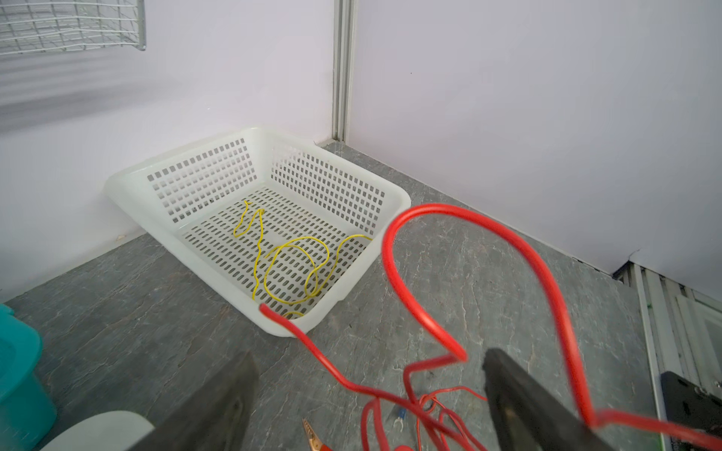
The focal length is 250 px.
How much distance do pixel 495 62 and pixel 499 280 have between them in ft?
1.203

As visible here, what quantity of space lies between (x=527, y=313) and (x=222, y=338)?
0.426m

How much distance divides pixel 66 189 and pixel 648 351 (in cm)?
84.1

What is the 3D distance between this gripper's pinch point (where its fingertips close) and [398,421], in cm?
23.5

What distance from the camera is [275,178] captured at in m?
0.512

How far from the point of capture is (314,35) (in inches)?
21.87

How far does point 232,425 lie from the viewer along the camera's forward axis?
7.7 centimetres

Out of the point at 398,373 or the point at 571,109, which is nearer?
the point at 398,373

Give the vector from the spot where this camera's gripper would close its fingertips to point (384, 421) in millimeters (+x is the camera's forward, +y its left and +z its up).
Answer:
(177, -20, -148)

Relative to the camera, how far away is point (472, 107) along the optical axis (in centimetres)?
51.9

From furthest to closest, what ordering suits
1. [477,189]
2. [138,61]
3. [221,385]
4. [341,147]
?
[341,147], [477,189], [138,61], [221,385]

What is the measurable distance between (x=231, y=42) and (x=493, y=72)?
1.542 feet

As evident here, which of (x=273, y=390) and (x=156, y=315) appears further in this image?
(x=156, y=315)

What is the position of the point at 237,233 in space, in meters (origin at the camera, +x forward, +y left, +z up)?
(0.419, 0.211, -0.018)

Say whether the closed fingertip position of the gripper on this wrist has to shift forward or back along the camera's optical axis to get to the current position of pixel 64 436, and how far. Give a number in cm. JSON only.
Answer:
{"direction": "forward", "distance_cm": 6.5}

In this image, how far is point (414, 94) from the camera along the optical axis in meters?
0.575

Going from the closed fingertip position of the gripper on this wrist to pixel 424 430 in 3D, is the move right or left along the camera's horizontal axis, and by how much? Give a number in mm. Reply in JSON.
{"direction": "right", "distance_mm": 63}

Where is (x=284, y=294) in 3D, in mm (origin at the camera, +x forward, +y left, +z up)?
(356, 114, -95)

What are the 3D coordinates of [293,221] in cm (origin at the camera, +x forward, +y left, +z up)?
(45.3, 13.0, 0.1)

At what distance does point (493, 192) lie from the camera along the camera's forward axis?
22.55 inches

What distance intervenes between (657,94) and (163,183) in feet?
2.438

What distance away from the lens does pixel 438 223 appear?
0.507 m

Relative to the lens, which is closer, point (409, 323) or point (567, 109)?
point (409, 323)

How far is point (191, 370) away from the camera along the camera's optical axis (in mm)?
283

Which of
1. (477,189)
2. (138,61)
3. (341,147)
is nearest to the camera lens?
(138,61)

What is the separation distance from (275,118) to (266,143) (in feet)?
0.365

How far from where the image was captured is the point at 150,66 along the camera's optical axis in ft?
1.191
